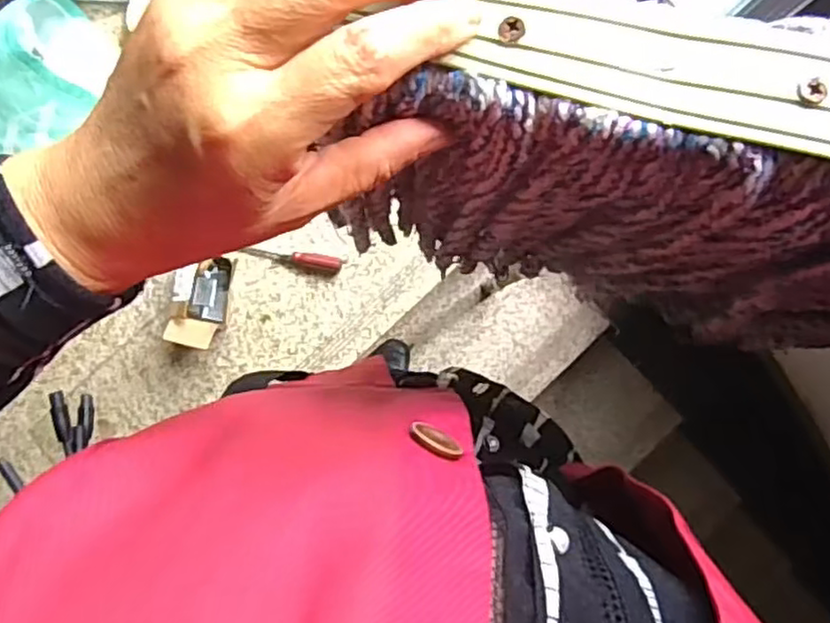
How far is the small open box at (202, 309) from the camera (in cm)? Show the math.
Endpoints: (210, 259), (190, 350)
True size ≈ 14.9 cm
Size in the image = √((210 - 190)² + (350 - 259)²) = 93 px
Focal length ≈ 680 px
Depth = focal length × true size / size in the image = 680 × 14.9 / 93 = 108.9 cm
